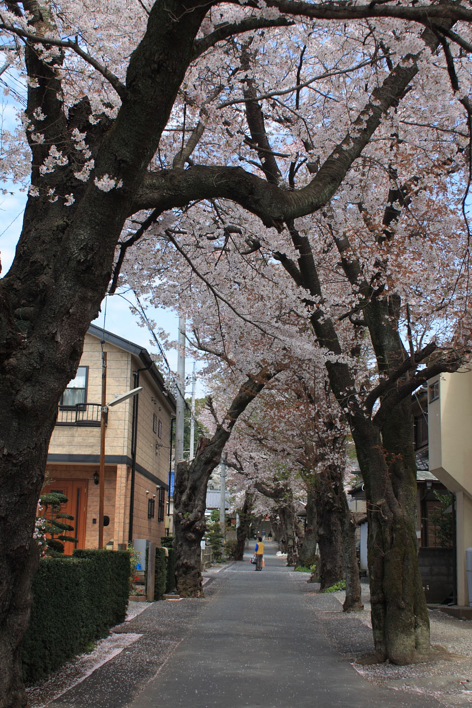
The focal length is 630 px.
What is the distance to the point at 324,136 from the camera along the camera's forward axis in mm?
10211

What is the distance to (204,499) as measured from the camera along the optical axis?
19.0 meters

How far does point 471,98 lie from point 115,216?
7.25 m

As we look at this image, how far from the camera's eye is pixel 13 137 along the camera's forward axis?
7207 mm

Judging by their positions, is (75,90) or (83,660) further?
(83,660)

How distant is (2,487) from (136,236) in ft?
9.80

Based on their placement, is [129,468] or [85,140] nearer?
[85,140]

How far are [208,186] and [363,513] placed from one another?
23293 mm

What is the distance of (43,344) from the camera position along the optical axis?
490cm

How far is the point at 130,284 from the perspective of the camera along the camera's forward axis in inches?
492

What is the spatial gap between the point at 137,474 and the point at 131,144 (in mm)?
18022

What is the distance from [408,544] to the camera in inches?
352

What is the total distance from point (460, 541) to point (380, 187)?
8.62 meters

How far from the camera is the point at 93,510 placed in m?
19.8

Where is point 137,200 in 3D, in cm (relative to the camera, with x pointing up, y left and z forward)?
(140, 90, 580)

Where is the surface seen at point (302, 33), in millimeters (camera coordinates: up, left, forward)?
(4420, -919, 8758)

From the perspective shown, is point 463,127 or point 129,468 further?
point 129,468

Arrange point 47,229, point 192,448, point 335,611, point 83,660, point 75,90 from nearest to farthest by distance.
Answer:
point 47,229
point 75,90
point 83,660
point 335,611
point 192,448

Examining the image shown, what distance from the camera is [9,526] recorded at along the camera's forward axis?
15.3ft

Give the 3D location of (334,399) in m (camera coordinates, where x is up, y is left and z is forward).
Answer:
(-1.25, -2.67, 17.27)

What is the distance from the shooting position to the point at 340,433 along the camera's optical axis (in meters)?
17.2

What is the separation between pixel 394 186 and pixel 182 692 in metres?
7.81

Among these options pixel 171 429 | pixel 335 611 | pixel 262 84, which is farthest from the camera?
pixel 171 429
